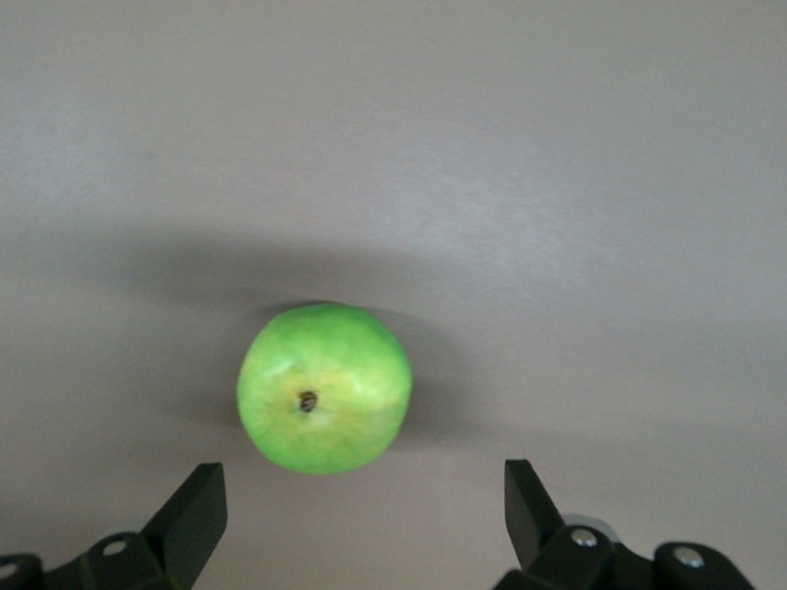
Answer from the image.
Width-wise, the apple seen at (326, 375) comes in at 7.5 cm.
